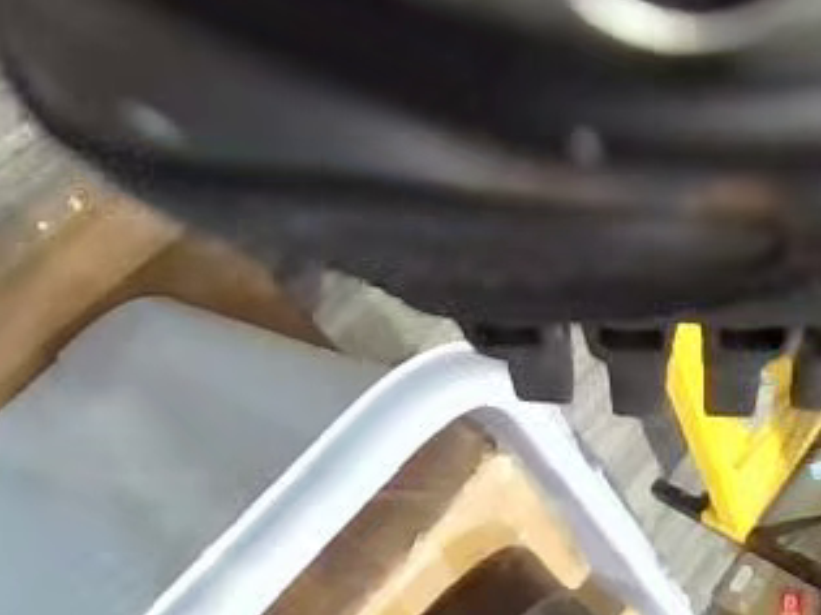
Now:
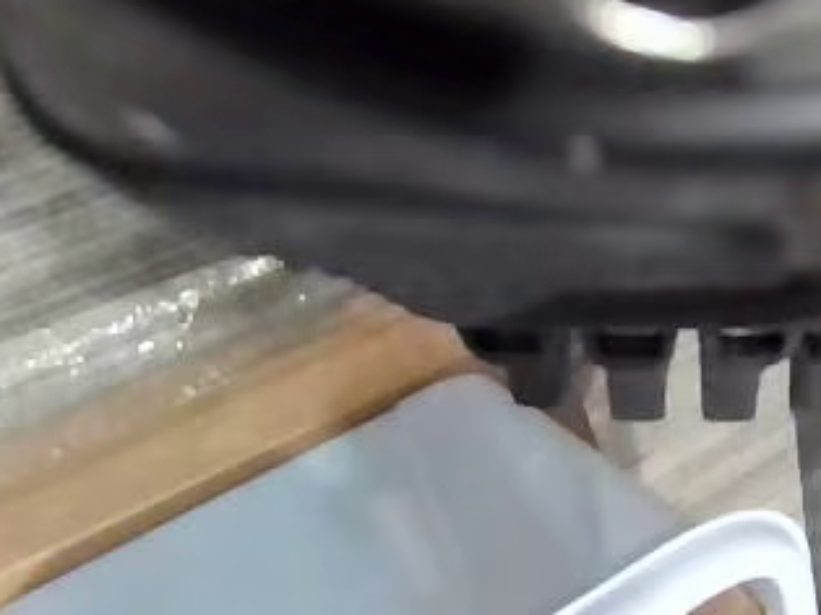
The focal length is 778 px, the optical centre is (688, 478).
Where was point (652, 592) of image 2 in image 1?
[358, 451]
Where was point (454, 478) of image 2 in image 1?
[136, 401]
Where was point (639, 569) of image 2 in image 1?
[336, 431]
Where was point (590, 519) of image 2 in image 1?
[283, 399]
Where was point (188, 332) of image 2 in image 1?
out of view
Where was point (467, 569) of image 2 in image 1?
[161, 489]
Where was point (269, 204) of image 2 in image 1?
on the gripper
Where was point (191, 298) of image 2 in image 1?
out of view
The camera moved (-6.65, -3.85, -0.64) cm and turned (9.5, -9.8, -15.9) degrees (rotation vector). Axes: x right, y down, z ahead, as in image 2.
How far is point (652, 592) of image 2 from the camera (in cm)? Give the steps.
Match in image 1: (358, 451)
Lens distortion: small
Corrected for the turn = (358, 451) rotated by (-9.5, 9.8, 15.9) degrees = (506, 510)
Disparity in x = 506 − 652 = -146 px
Pixels from centre = 506 − 688 = -182 px
Depth = (focal length × move right − pixels from centre × move ahead) / disparity = (778 × (-6.65) − (-182) × (-0.64)) / (-146) = (-5173.7 − 116.48) / (-146) = -5290.18 / (-146) = 36.2 cm
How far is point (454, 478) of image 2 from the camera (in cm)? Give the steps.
Match in image 1: (136, 401)
Lens distortion: small
Corrected for the turn = (136, 401) rotated by (-9.5, 9.8, 15.9) degrees = (341, 415)
Disparity in x = 341 − 454 = -113 px
Pixels from centre = 341 − 688 = -347 px
Depth = (focal length × move right − pixels from centre × move ahead) / disparity = (778 × (-6.65) − (-347) × (-0.64)) / (-113) = (-5173.7 − 222.08) / (-113) = -5395.78 / (-113) = 47.8 cm
